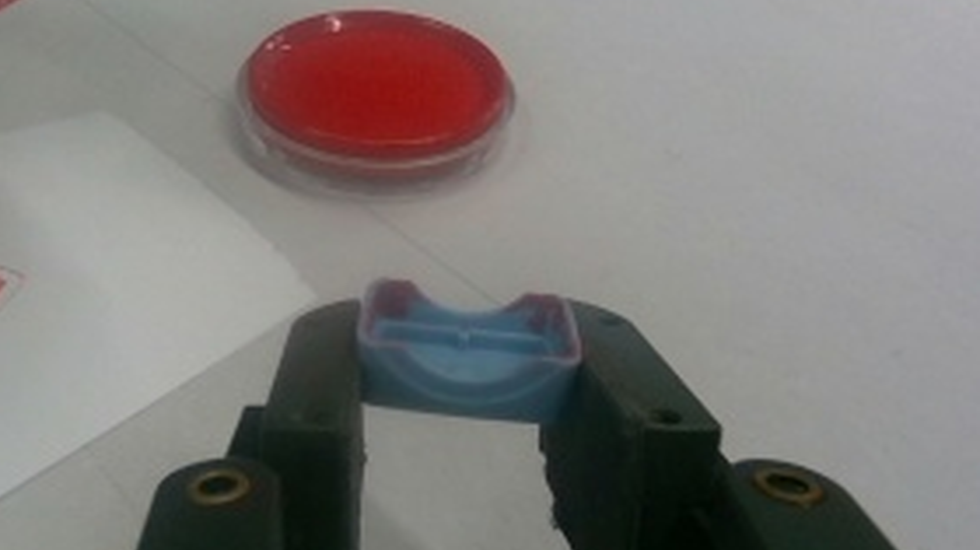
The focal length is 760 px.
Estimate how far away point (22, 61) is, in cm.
24.2
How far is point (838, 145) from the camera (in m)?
0.23
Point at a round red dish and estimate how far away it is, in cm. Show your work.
Location: (376, 89)
Edges: (243, 96), (509, 96)
Size in pixels = 509 − 243 = 266 px
Physical size ≈ 7.4 cm
Depth = focal length × physical size / size in pixels = 760 × 7.4 / 266 = 21.1 cm
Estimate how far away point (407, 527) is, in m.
0.14
